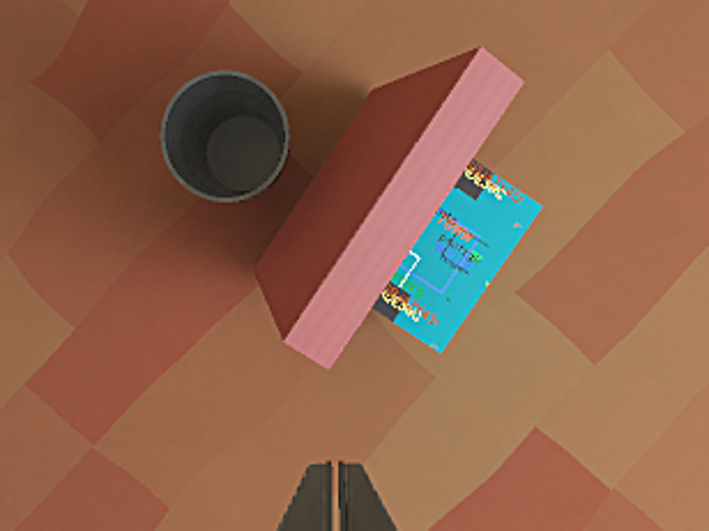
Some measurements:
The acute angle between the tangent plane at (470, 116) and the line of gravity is 76°.
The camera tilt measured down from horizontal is 89°.
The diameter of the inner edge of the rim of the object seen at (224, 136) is 5.6 centimetres.
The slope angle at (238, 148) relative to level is 0°.
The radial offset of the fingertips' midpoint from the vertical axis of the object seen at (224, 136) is 10.9 centimetres.
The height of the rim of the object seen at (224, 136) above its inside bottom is 5.5 centimetres.
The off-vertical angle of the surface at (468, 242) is 90°.
